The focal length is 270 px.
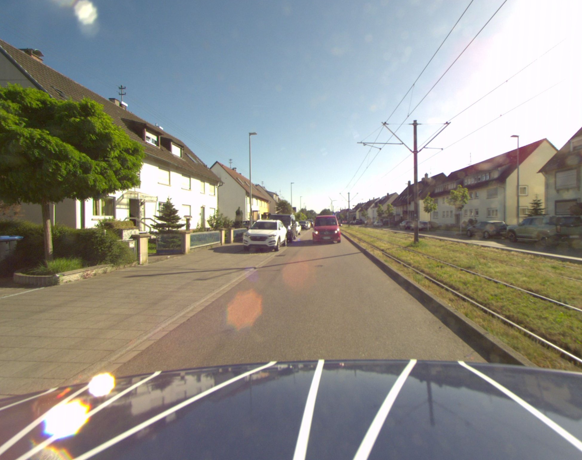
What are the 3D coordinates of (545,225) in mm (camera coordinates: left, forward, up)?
(-15017, 14382, 223)

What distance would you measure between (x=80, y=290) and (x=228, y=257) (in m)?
6.20

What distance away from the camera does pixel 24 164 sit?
612 centimetres

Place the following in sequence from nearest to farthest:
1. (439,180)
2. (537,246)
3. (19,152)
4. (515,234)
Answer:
(19,152)
(537,246)
(515,234)
(439,180)

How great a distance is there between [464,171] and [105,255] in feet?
181

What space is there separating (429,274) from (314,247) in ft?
32.1

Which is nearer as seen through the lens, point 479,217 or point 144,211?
point 144,211

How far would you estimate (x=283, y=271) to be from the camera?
30.7 ft

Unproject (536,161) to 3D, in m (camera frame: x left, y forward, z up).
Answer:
(-30.80, 30.42, 8.51)

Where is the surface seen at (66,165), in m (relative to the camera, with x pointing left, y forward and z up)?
(4.80, 6.52, 1.40)

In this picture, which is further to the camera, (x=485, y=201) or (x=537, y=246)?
(x=485, y=201)

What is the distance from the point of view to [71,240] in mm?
8425

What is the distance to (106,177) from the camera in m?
7.31

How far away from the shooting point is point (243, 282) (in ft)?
26.5

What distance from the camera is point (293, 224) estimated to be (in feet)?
66.0

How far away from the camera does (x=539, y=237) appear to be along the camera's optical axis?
48.2 feet

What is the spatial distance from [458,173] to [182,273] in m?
56.1

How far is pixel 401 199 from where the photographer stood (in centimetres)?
7522

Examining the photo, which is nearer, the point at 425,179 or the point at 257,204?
the point at 257,204

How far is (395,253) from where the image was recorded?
12137 millimetres

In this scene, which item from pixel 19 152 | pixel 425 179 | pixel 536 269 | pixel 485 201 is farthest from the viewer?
pixel 425 179

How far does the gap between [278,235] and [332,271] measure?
20.7 ft

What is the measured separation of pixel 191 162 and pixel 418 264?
2467cm
